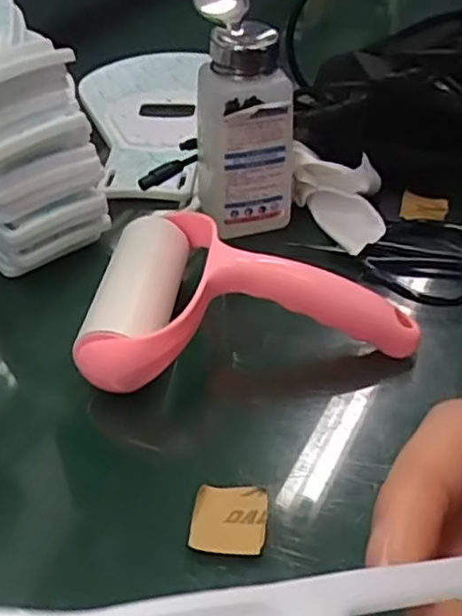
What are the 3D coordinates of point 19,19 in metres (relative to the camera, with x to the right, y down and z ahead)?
(-0.159, -0.218, 0.496)

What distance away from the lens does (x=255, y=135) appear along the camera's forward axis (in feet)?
1.31

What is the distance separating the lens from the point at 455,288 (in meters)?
0.42

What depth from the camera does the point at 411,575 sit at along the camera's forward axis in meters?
0.11

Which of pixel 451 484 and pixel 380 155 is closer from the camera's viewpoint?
pixel 451 484

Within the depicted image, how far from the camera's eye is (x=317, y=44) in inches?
54.98

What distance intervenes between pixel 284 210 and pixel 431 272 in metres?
0.10

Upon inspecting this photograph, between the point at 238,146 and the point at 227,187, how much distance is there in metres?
0.03

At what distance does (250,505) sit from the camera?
0.30m

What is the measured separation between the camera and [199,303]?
0.33 m

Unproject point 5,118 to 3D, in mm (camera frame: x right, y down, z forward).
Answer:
(-121, -102, 354)

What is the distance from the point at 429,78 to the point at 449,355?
0.21m

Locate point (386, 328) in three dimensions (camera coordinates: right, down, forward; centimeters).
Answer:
(8.3, 1.1, 36.0)

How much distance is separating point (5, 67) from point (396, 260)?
256mm

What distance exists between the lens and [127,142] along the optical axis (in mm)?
534

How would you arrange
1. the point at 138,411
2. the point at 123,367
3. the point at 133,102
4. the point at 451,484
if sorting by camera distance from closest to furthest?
1. the point at 451,484
2. the point at 123,367
3. the point at 138,411
4. the point at 133,102

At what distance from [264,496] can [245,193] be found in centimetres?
19.9

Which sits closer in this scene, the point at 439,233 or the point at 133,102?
the point at 439,233

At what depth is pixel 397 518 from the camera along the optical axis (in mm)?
119

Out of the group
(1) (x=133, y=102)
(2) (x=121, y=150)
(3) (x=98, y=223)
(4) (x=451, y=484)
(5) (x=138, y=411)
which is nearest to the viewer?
(4) (x=451, y=484)

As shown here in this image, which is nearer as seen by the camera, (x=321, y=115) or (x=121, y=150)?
(x=321, y=115)

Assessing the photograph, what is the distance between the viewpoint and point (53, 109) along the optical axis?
371 millimetres

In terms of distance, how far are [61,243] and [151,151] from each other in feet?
0.47
